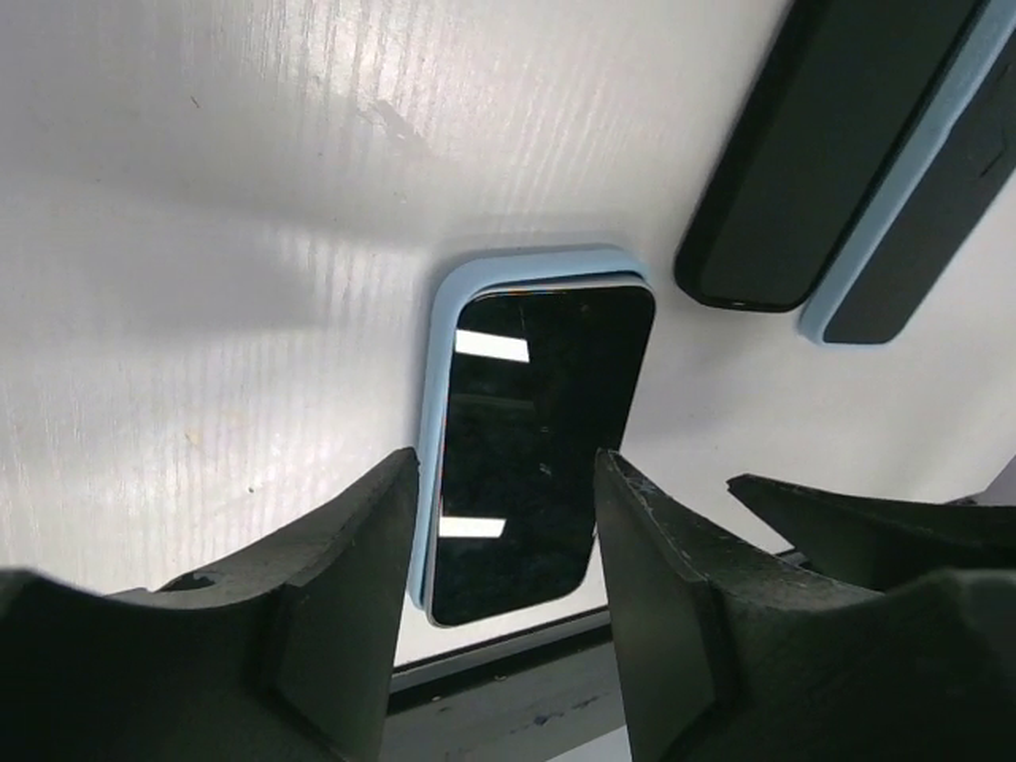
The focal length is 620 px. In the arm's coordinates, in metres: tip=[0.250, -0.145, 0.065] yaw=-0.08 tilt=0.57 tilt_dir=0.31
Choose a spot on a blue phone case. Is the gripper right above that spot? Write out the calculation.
Blue phone case: pixel (519, 269)
Spot straight below the gripper: (403, 353)
Gap right in the picture ≈ 0.033 m
Gap up in the picture ≈ 0.024 m
Picture right, in the arm's axes = (cos(yaw), sin(yaw)) = (cos(-0.08), sin(-0.08)) = (0.997, -0.080)
Picture up, in the arm's axes = (-sin(yaw), cos(yaw)) = (0.080, 0.997)
Move = gap right * picture right + gap up * picture up = 0.033 * (0.997, -0.080) + 0.024 * (0.080, 0.997) = (0.035, 0.021) m
Goal = tip + move = (0.250, -0.145) + (0.035, 0.021) = (0.285, -0.124) m
Distance to move = sqrt(0.035^2 + 0.021^2) = 0.041 m
Lined up (within 0.02 m)? 0.041 >= 0.02, so no
